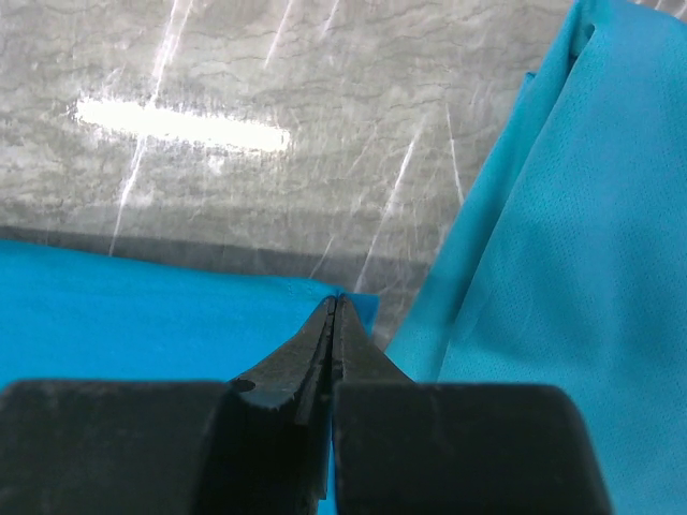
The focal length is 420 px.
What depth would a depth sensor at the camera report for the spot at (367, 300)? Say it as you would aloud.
Eighteen centimetres.

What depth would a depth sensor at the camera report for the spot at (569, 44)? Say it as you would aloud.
Thirteen centimetres.

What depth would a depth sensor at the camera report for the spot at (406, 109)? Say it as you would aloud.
Seventeen centimetres.

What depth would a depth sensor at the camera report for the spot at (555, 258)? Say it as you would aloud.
Fifteen centimetres.

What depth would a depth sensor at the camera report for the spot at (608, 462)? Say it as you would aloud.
Seventeen centimetres.

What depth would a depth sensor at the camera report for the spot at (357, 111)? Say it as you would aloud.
Seventeen centimetres.

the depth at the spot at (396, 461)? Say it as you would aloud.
Three centimetres.

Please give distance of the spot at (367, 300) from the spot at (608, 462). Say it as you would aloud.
Twelve centimetres.

